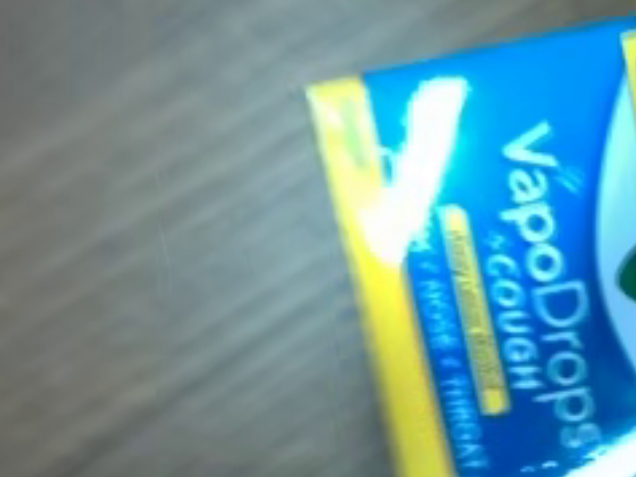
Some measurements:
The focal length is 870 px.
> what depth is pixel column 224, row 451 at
Approximately 0.238 m
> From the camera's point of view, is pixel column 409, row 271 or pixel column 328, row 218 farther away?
Pixel column 328, row 218
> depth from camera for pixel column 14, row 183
Approximately 0.240 m
